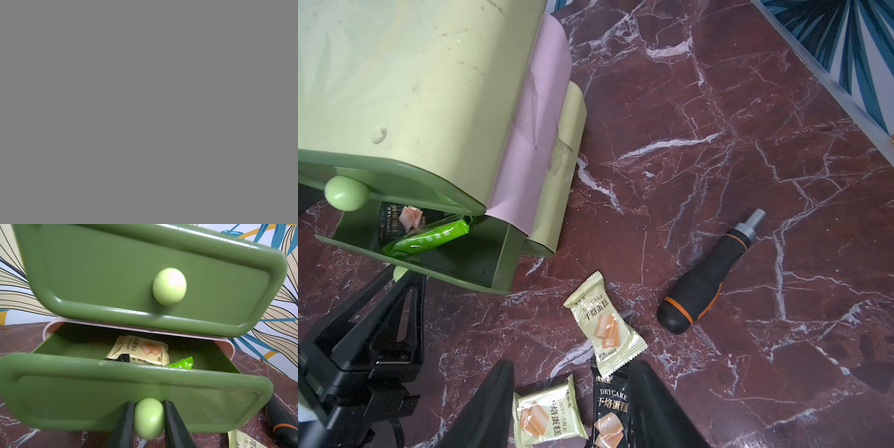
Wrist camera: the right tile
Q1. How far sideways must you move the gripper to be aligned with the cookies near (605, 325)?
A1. My estimate is 1.4 inches right.

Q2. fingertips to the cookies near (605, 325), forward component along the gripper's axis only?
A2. I'd say 5.5 inches.

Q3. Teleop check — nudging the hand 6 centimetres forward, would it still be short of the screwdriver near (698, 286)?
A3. Yes.

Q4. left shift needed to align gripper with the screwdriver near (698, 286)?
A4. No.

